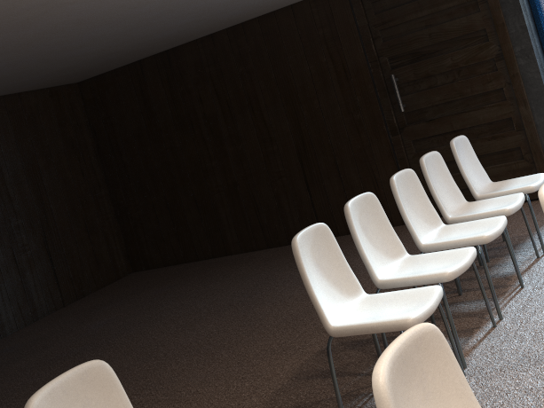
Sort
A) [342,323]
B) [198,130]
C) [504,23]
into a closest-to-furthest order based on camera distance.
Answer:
[342,323] < [504,23] < [198,130]

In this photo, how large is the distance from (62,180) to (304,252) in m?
6.07

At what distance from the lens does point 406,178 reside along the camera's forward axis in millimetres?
4887

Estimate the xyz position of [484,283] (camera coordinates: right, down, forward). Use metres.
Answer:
(1.40, 0.52, 5.20)

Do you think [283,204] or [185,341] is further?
[283,204]

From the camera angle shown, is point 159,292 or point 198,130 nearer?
point 159,292

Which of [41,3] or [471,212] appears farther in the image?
[471,212]

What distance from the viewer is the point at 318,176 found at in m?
8.18

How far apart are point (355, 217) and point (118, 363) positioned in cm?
259

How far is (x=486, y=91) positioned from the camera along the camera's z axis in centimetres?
708

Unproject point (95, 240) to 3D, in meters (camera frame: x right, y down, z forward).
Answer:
(-2.10, 0.42, 9.50)

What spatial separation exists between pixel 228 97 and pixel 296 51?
102cm

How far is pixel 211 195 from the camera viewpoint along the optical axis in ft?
29.5

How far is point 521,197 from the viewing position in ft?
17.0

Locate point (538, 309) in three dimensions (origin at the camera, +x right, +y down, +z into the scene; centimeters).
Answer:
(149, 59, 443)

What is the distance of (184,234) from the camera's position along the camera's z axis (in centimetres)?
934

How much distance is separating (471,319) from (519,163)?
2.90m

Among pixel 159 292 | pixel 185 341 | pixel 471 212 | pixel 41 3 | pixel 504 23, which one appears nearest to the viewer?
pixel 41 3

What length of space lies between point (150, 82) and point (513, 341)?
5993mm

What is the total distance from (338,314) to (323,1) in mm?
4622

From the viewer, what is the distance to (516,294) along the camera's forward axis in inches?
189

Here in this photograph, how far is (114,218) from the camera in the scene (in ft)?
32.2

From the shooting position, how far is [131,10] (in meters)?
5.51
